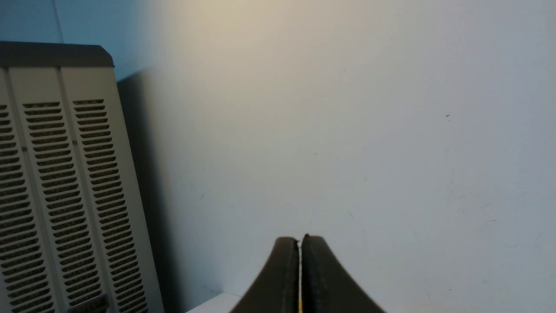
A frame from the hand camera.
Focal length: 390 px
Prompt: The slotted vent panel near column 64, row 195 and the pale wall near column 347, row 131: which of them is farther from the lens?
Response: the slotted vent panel

Prompt: Taking 61in as the threshold, is the surface at column 221, row 218 beyond it from the camera? (Y/N)
Response: N

Prompt: The pale wall near column 347, row 131 from the slotted vent panel near column 64, row 195, distance? A rough figure will do.
Response: 28in

Prompt: Which is further off, the surface at column 304, row 48 or the surface at column 155, row 299?
Response: the surface at column 155, row 299

Prompt: Distance of the surface at column 395, row 153 from the lens? A rough figure will do.
Response: 24in

Prompt: For this photo, is the surface at column 158, row 130 or the surface at column 341, row 26 closer to the camera?
Response: the surface at column 341, row 26

Prompt: What's the distance from my viewpoint to the surface at column 260, row 287? A rough figure will do.
Response: 3in

Prompt: How far is the surface at column 341, row 26 from the surface at column 260, row 287? A rough figure will do.
Response: 23in

